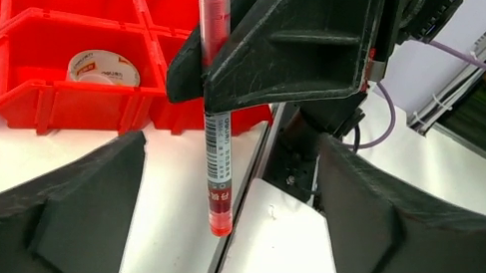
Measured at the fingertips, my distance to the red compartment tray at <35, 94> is 31 centimeters.
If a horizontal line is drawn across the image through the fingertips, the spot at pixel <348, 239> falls below it.
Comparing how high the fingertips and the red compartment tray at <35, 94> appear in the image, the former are lower.
